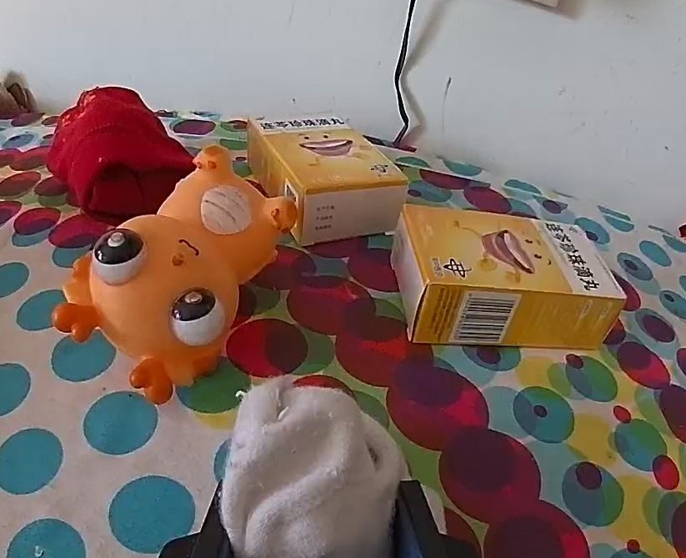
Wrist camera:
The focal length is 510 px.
Of the spot at pixel 531,441 and the spot at pixel 179,24, which is a longer way from the camera?
A: the spot at pixel 531,441 B: the spot at pixel 179,24
Answer:
B
Which one is closer to the lens, the spot at pixel 508,9 or the spot at pixel 645,416, in this image?
A: the spot at pixel 645,416 B: the spot at pixel 508,9
Answer:
A
Estimate depth: the spot at pixel 141,117.
A: 23 cm B: 34 cm C: 15 cm
Answer:
A
In terms of distance from the camera, by what margin does the spot at pixel 268,27 exceed the spot at pixel 337,208?
A: 7 cm B: 14 cm C: 4 cm
Answer:
A
